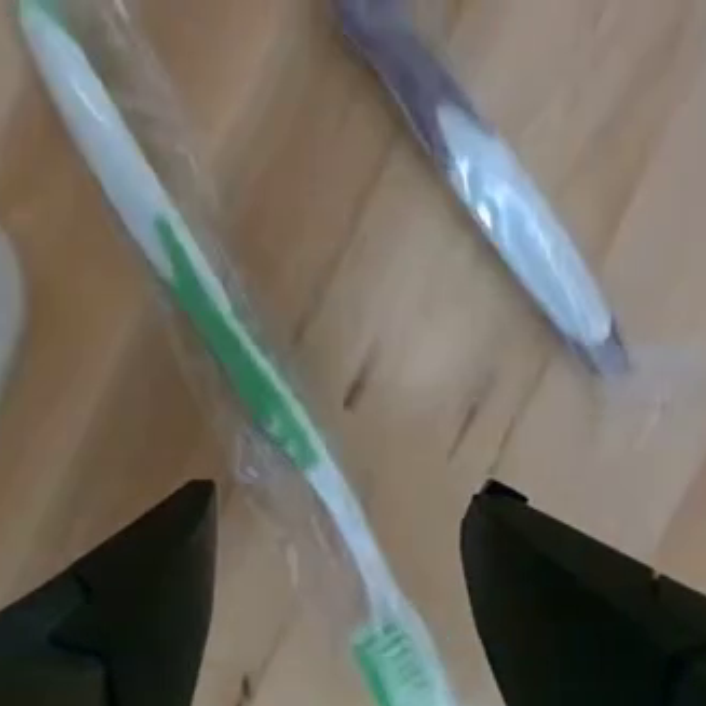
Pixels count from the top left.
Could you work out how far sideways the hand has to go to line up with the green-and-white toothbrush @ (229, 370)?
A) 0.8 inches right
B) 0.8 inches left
B)
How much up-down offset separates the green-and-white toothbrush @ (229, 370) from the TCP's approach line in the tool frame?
0.3 inches up.
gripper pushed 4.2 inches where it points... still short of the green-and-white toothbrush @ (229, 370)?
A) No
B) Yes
A)
